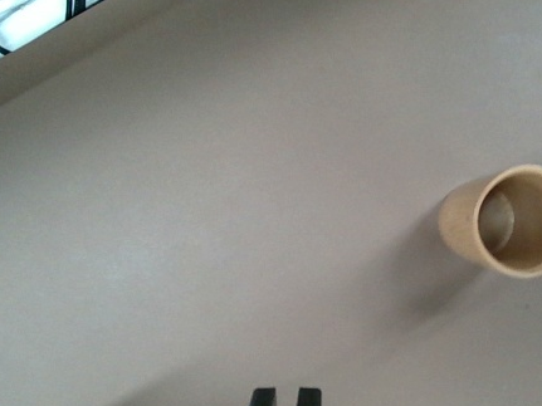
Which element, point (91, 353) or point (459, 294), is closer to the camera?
point (459, 294)

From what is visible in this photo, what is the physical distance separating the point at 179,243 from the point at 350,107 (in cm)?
22.0

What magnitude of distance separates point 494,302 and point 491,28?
10.65 inches

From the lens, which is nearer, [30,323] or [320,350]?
[320,350]

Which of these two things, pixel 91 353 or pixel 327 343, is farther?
pixel 91 353

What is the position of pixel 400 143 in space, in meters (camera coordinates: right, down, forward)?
(0.129, -0.058, 0.478)

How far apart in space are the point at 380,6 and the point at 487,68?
0.12 meters

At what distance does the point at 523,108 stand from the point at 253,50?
0.895ft

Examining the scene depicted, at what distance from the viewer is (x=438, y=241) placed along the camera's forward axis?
1.546ft

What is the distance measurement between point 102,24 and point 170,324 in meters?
0.31

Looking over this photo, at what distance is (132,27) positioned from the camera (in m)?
0.52

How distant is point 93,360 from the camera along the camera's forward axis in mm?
517

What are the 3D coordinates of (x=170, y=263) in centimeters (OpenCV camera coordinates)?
(-10.2, 6.3, 50.8)

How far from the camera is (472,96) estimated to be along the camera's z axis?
46.9 centimetres

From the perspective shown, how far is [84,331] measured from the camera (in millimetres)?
519

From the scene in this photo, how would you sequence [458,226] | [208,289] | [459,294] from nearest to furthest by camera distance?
1. [458,226]
2. [459,294]
3. [208,289]

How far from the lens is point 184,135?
19.98 inches

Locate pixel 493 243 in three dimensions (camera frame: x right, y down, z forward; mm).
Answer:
(215, 39, 450)

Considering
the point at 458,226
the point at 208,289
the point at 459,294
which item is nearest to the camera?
the point at 458,226

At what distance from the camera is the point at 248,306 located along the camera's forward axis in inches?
19.53

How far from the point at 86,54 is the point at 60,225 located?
0.17 metres

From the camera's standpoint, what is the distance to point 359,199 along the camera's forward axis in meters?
0.48

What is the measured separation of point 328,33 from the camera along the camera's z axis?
1.605 feet
